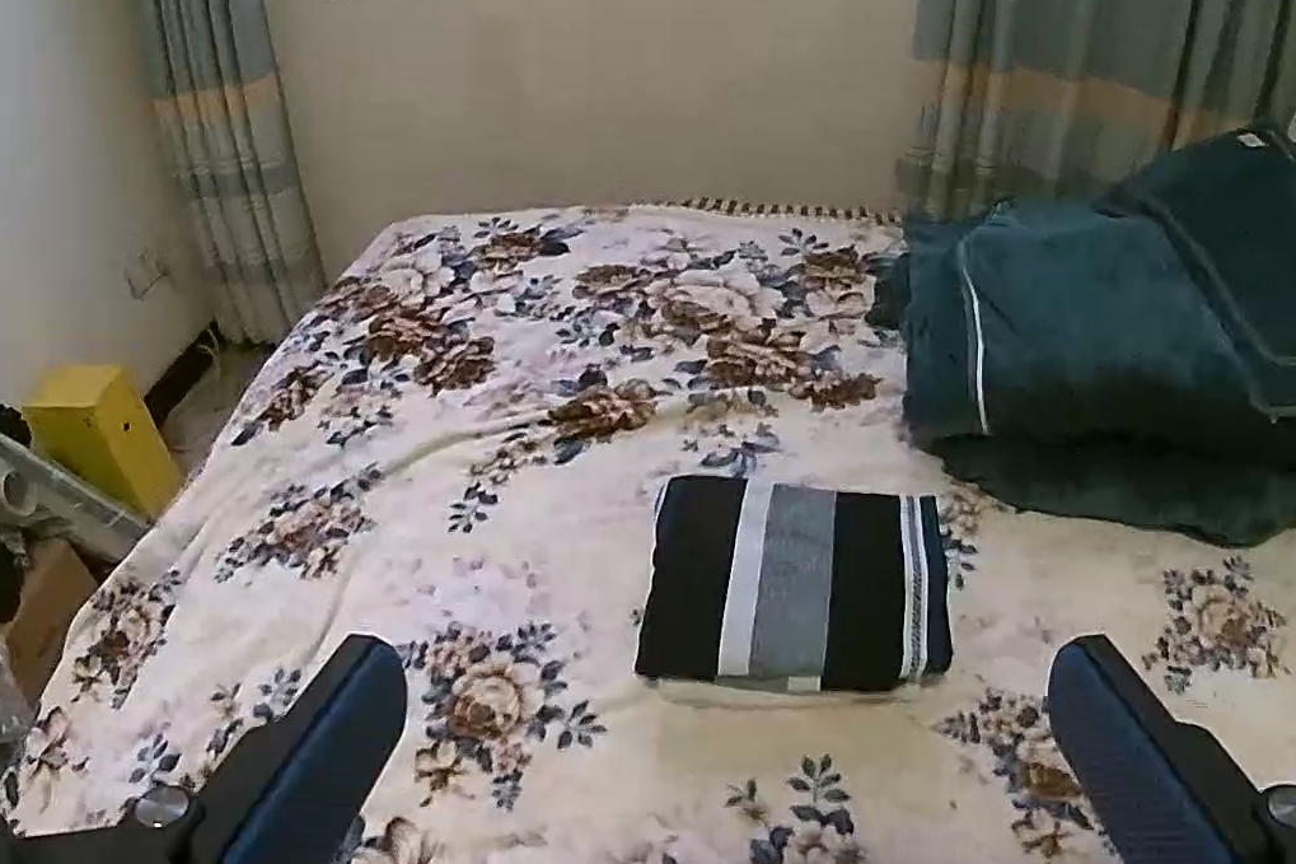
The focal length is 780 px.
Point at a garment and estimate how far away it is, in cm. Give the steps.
Position in the image: (784, 588)
Edges: (654, 574), (946, 603)
Span in pixels = √((946 - 654)² + (603 - 574)²) = 293 px
Actual span ≈ 29.2 cm
Distance from the camera = focal length × actual span / span in pixels = 780 × 29.2 / 293 = 77.7 cm
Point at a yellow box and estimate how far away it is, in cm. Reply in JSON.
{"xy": [84, 415], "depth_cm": 113.1}
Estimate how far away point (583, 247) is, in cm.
129.8
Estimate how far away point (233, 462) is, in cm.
89.9
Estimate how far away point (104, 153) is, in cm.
132.9
